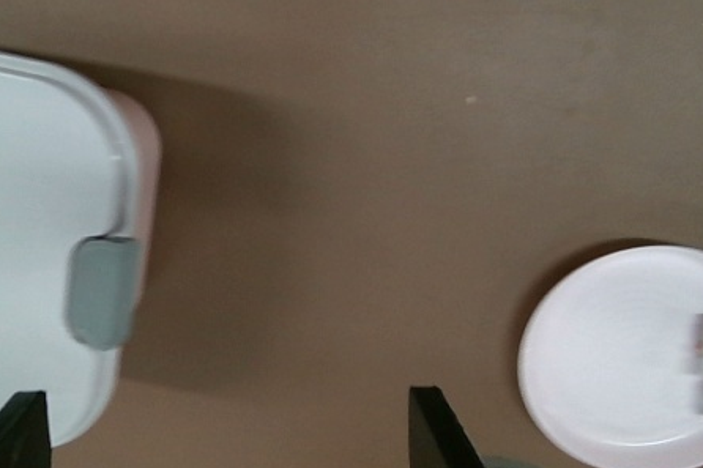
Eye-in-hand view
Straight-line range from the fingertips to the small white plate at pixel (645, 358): 43.0 centimeters.
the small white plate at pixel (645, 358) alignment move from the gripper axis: 30.1 centimeters right and 11.3 centimeters down.
